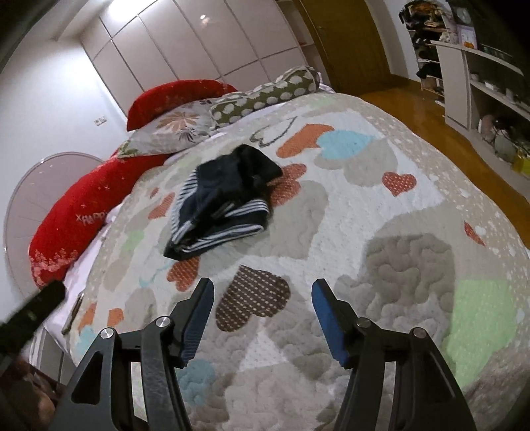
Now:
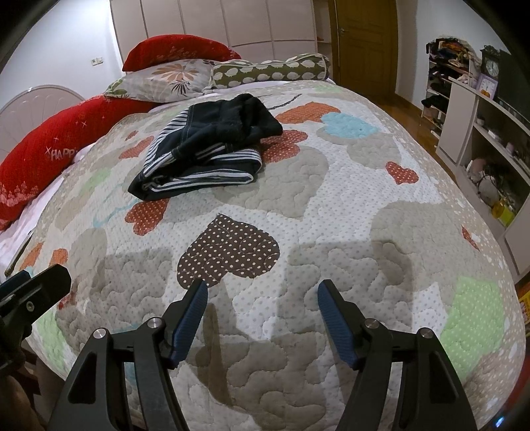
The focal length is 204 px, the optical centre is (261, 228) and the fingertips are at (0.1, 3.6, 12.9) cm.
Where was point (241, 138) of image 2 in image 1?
[245, 194]
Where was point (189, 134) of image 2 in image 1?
[202, 198]
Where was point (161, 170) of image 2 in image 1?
[187, 235]
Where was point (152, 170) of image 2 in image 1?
[179, 238]
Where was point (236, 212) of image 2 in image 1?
[254, 262]
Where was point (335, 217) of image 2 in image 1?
[335, 249]
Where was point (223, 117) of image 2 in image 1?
[226, 175]
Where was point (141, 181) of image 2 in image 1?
[173, 247]
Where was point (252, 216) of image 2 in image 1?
[267, 263]
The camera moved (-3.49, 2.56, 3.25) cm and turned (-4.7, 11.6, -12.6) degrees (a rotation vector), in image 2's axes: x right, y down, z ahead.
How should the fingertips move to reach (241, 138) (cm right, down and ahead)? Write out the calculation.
Match in image 1: (245, 194)
Lens distortion: too large to triangulate
Depth by eye: about 20.2 cm
Right of the camera: about -2.2 cm
Down from the camera: about -9.5 cm
Offset = (right, down, depth) - fingertips = (-2.2, -9.5, 20.2) - (0.1, 3.6, 12.9) = (-2.3, -13.1, 7.3) cm
Would the fingertips close on that exact spot? no
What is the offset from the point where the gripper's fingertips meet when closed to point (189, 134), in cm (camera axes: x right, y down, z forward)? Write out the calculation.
Match in image 1: (202, 198)
Lens distortion: too large to triangulate
Depth by eye: about 21.5 cm
Right of the camera: about -8.6 cm
Down from the camera: about -11.2 cm
Offset = (right, down, depth) - fingertips = (-8.6, -11.2, 21.5) - (0.1, 3.6, 12.9) = (-8.7, -14.8, 8.6) cm
Would the fingertips close on that exact spot? no
